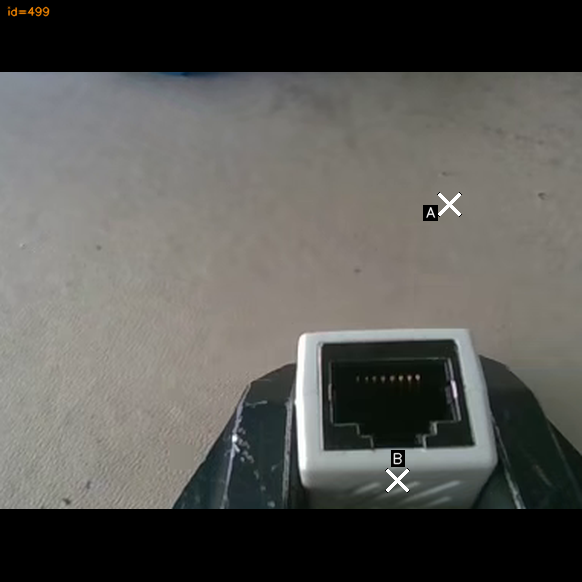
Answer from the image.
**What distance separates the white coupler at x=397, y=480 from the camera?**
About 2.5 in

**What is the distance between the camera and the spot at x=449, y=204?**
About 5.1 in

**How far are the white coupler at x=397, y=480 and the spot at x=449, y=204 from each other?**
About 3.2 in

